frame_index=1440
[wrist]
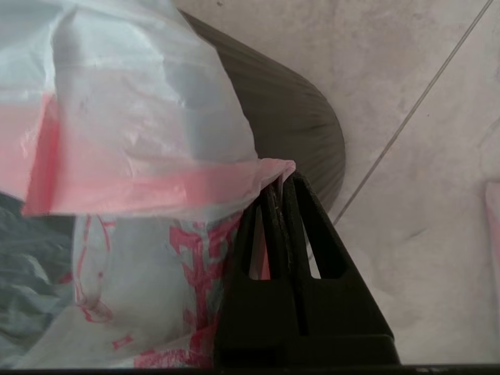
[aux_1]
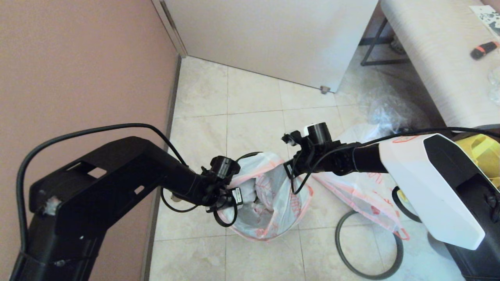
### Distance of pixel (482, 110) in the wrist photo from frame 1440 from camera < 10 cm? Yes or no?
no

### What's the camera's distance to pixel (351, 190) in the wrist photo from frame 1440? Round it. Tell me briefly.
Around 35 cm.

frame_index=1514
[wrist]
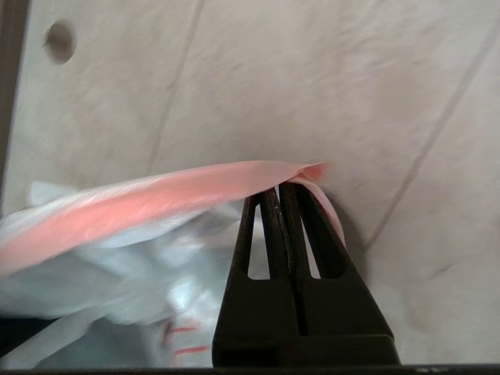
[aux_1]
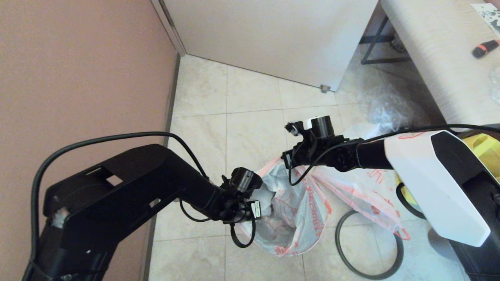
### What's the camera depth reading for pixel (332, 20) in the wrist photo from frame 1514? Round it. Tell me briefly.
About 32 cm.

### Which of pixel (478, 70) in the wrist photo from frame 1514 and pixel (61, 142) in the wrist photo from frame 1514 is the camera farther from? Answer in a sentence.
That's pixel (61, 142) in the wrist photo from frame 1514.

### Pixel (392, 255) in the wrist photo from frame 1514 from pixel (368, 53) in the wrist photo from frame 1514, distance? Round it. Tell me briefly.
20 cm or so.

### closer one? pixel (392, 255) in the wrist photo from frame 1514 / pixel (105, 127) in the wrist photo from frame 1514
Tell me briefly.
Should be pixel (392, 255) in the wrist photo from frame 1514.

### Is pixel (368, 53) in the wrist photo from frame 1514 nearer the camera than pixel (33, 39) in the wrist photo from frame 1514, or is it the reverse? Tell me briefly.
pixel (368, 53) in the wrist photo from frame 1514

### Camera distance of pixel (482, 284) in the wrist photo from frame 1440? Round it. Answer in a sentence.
The camera is 34 cm from pixel (482, 284) in the wrist photo from frame 1440.

